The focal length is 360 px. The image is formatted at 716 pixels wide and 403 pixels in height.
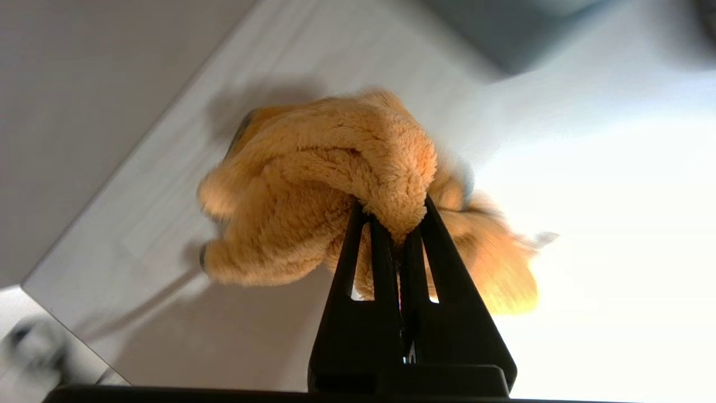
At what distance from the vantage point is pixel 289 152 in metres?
0.151

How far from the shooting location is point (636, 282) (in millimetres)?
237

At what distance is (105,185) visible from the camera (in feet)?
0.812

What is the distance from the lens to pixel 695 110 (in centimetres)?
23.3

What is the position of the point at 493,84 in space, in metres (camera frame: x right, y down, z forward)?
(0.087, -0.078, 0.235)

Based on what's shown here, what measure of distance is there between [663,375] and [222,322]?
0.971ft

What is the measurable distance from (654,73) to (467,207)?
0.149m

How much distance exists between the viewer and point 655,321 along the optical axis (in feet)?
0.778

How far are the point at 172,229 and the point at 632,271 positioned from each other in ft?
1.008

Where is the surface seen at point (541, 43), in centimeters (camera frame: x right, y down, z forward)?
(11.7, -10.3, 23.2)

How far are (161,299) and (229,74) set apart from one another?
0.160 m

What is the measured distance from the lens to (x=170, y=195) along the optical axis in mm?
246

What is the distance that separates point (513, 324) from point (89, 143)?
30.0 cm

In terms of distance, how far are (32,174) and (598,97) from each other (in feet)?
1.192

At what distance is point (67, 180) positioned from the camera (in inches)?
9.28

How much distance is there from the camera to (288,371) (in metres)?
0.247

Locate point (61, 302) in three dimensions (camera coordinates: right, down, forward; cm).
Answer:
(-20.6, 6.8, 25.1)

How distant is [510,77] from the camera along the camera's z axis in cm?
23.4
